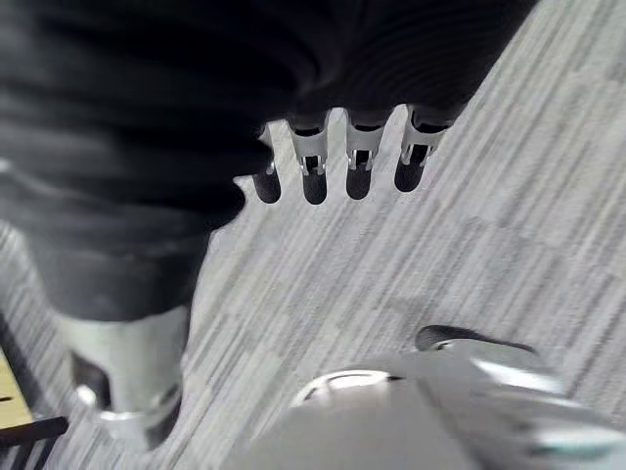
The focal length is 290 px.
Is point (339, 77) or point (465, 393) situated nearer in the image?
point (339, 77)

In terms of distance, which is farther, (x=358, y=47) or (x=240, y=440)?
(x=240, y=440)

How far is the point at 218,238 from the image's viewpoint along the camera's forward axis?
0.703m

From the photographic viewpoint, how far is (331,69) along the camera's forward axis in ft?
0.209

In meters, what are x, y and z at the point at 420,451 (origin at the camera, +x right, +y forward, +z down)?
(0.055, 0.140, 0.097)

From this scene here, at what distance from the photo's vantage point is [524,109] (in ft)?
1.860

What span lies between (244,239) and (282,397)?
1.154 feet

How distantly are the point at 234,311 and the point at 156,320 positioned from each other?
24.93 inches

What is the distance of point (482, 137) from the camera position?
0.578 m

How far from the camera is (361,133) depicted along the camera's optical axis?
0.137 m

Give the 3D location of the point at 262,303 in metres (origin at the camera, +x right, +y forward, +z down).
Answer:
(-0.093, 0.651, 0.125)

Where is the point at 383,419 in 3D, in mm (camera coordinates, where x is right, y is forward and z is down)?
(44, 163, 96)

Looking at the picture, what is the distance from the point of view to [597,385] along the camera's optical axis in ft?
1.604

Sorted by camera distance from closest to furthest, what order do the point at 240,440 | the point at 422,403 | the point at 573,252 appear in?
the point at 422,403
the point at 573,252
the point at 240,440

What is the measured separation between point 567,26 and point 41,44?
2.851ft

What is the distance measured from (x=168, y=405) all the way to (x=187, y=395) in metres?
0.718

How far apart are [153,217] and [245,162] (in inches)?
0.83

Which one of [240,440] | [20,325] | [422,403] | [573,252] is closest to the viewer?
[422,403]

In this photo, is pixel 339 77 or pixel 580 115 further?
pixel 580 115

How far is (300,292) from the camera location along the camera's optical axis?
2.059ft

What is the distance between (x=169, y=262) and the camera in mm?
60

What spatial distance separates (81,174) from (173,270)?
0.076 feet

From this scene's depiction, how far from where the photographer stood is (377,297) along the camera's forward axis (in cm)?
59.2
